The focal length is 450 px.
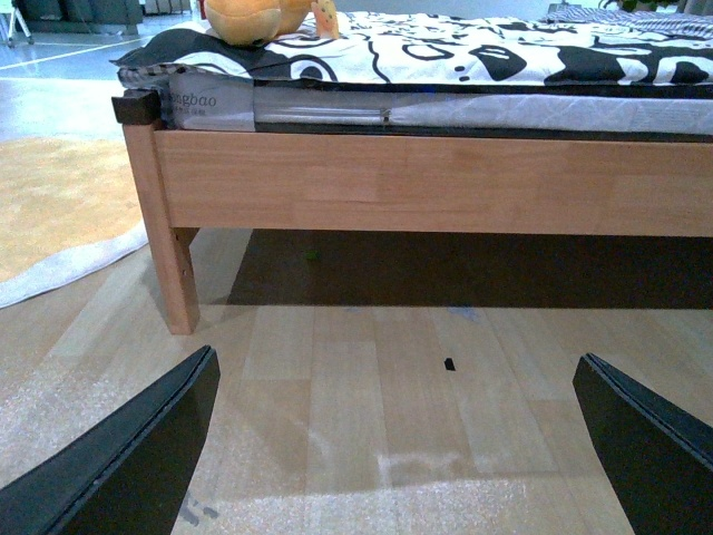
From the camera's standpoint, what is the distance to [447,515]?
58.3 centimetres

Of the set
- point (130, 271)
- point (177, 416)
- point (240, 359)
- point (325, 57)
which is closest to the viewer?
point (177, 416)

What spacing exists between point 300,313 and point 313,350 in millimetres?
130

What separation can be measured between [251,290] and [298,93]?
0.513 metres

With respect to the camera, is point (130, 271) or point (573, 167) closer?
point (573, 167)

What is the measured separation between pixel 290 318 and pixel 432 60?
0.564 metres

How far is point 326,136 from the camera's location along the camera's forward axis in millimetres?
683

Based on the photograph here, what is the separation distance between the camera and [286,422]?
70.6cm

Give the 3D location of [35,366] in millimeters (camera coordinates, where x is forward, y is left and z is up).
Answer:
(787, 574, -165)

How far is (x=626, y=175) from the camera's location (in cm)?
72.0

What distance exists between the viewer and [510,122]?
2.235ft

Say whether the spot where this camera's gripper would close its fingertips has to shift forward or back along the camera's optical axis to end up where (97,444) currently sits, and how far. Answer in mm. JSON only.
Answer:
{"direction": "back", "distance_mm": 33}

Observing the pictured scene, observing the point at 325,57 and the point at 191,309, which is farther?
the point at 191,309

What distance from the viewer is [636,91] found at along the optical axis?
670mm

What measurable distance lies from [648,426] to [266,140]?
674mm

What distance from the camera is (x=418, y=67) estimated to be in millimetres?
653

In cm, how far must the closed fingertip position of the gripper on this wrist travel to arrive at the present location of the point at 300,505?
57.1

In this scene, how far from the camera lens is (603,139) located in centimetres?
69.6

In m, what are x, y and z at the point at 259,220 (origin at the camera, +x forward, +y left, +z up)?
(0.742, 0.162, 0.090)

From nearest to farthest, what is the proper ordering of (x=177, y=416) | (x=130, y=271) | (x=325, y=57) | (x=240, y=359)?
(x=177, y=416) < (x=325, y=57) < (x=240, y=359) < (x=130, y=271)

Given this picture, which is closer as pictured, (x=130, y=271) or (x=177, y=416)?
(x=177, y=416)

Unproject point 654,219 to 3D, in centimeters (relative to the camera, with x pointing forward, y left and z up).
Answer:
(75.6, -51.2, 9.4)

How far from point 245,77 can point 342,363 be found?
1.670 ft

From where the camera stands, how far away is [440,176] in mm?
719

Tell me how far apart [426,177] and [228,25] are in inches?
14.82

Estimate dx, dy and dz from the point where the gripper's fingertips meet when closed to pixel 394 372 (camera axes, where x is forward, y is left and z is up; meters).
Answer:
(0.714, -0.062, -0.160)

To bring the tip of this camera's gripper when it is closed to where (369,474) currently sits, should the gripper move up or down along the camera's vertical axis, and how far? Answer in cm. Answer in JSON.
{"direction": "down", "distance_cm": 26.5}
